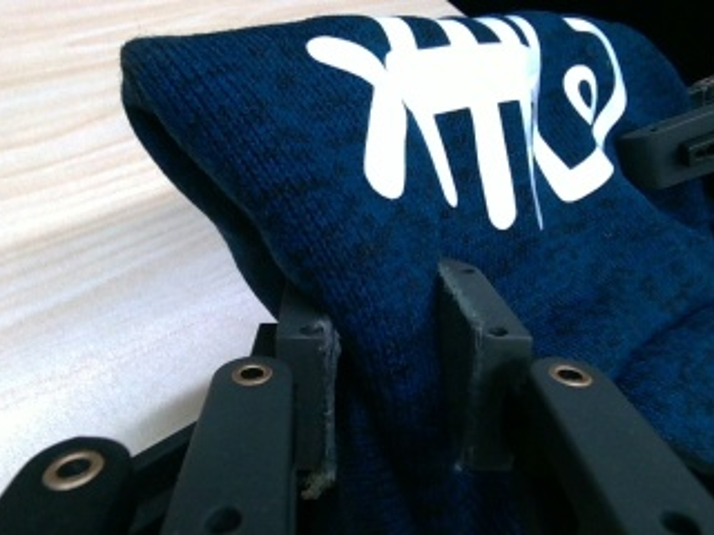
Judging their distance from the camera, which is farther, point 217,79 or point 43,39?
point 43,39

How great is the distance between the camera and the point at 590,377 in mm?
68

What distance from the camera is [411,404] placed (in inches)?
3.43

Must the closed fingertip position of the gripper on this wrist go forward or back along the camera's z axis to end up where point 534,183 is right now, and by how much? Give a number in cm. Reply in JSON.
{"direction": "forward", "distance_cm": 2.0}

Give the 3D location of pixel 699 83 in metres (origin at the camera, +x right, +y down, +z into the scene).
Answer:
(0.145, -0.078, 0.210)

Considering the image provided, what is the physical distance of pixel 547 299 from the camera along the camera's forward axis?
12.4 centimetres

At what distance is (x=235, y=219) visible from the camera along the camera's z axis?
0.303 feet

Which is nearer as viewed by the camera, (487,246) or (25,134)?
(487,246)

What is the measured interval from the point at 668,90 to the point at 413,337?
17.7 centimetres

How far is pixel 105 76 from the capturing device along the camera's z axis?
0.23 metres

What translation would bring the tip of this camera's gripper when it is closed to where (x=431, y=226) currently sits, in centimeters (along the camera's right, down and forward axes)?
(0.9, -1.6, -1.6)

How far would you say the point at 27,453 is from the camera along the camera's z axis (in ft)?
0.46

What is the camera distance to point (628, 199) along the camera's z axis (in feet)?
0.53

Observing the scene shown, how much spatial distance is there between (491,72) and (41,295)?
162 millimetres

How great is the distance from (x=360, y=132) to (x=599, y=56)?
5.10 inches

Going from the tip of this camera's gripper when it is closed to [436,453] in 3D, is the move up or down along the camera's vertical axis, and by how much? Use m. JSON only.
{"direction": "down", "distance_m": 0.027}

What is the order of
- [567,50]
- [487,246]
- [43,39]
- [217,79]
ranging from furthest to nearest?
[43,39], [567,50], [487,246], [217,79]

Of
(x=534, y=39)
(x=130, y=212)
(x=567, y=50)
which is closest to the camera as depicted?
(x=534, y=39)

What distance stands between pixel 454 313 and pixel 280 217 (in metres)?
0.03

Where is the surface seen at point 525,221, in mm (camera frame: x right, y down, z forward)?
(44, -12, 127)

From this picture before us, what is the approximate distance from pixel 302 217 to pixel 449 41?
61 mm

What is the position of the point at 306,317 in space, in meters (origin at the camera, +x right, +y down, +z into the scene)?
(-0.009, 0.008, 0.081)

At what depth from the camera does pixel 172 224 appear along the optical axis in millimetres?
202

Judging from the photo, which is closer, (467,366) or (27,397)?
(467,366)

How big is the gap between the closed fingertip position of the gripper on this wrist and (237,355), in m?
0.09

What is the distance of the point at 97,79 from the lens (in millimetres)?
233

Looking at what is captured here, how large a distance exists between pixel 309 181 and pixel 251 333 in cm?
11.7
